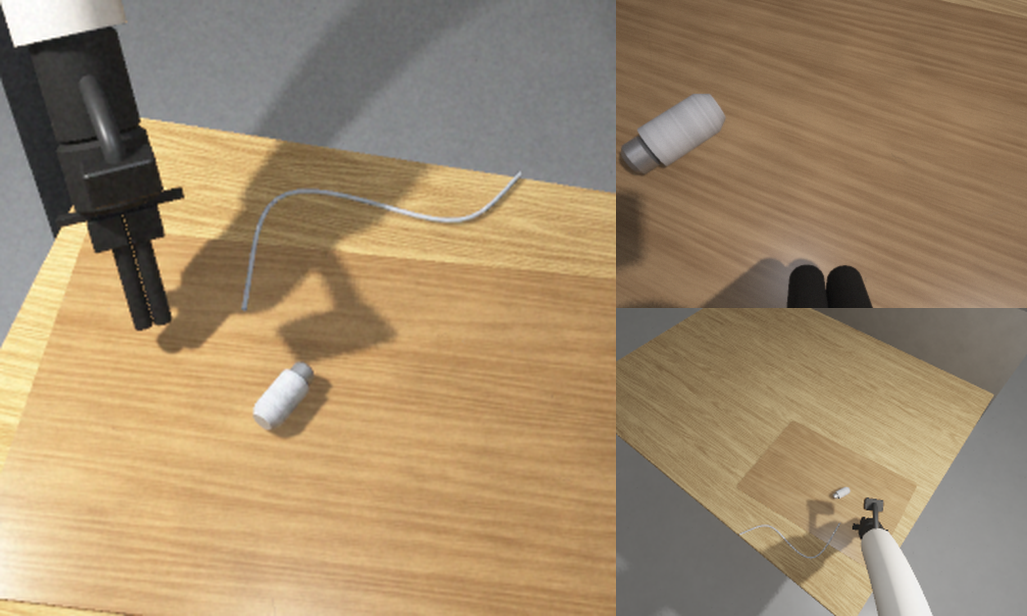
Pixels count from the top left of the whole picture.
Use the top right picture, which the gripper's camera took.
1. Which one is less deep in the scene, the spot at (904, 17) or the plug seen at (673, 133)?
the plug seen at (673, 133)
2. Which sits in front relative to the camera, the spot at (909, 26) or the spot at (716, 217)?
the spot at (716, 217)
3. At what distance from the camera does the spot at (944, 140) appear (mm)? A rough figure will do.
about 175 mm
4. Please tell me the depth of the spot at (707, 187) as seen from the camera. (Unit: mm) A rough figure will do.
about 162 mm
